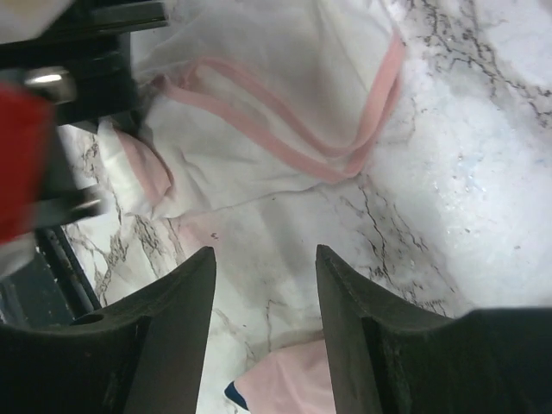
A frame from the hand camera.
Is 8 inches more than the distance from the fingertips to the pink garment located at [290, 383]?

yep

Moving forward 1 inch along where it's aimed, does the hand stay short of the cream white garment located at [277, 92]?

yep

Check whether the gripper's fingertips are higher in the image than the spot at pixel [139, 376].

yep

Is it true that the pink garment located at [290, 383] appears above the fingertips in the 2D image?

nope

